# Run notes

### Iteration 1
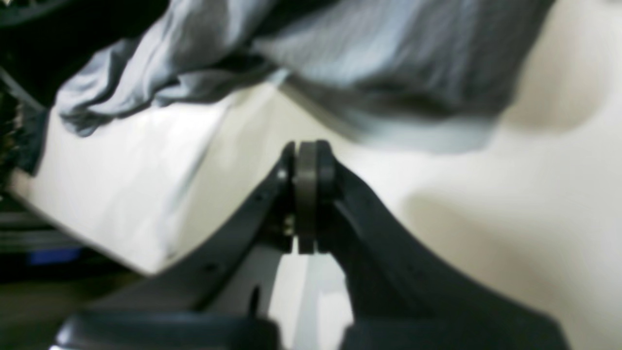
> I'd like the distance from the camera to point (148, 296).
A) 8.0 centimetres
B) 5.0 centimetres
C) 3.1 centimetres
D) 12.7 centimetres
B)
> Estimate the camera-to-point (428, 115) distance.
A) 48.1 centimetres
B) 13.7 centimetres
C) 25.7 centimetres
B)
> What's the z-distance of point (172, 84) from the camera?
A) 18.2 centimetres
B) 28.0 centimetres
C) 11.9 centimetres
B)

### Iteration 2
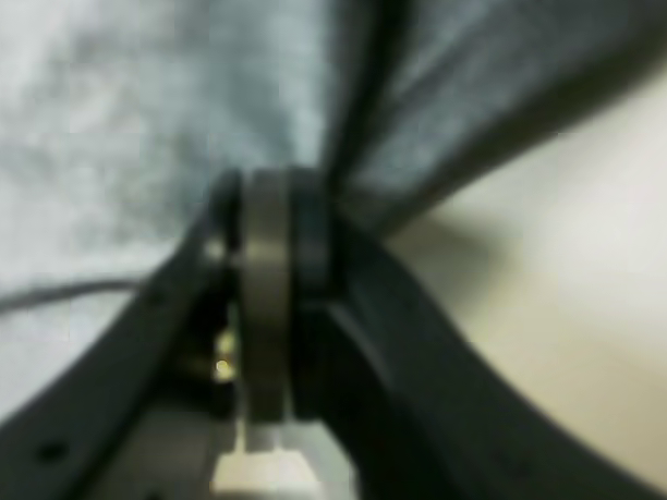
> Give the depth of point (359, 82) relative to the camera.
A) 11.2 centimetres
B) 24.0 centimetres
A)
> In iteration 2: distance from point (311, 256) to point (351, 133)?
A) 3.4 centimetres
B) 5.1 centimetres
A)

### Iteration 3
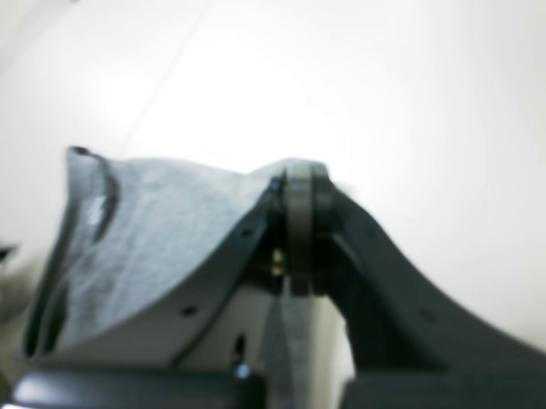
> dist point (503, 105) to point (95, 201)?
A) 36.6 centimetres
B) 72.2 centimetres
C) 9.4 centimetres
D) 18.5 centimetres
A)
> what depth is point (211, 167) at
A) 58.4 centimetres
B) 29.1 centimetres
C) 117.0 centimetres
B)
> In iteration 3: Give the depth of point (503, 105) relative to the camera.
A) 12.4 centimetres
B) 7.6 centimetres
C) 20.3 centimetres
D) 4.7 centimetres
C)
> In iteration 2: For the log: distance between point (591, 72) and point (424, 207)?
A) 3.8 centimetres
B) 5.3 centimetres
A)
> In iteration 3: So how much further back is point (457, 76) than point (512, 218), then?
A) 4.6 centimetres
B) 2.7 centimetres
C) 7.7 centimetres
A)
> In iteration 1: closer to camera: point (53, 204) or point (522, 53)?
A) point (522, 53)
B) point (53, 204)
A)
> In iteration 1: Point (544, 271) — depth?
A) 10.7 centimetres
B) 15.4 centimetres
A)
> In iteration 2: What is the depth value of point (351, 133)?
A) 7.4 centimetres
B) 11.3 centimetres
B)
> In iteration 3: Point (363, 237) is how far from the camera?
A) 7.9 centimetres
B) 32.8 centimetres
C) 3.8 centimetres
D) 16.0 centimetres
A)
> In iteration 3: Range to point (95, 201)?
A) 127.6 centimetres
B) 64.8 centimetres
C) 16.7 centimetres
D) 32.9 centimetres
D)
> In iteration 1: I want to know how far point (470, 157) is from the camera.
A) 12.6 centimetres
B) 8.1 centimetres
A)
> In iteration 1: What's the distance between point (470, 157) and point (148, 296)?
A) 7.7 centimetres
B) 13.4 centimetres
B)
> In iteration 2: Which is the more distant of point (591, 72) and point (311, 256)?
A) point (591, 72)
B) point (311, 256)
A)
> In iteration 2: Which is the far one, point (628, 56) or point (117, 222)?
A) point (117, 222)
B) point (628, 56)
A)
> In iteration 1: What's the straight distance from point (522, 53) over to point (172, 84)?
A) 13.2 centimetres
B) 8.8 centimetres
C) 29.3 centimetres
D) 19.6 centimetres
C)
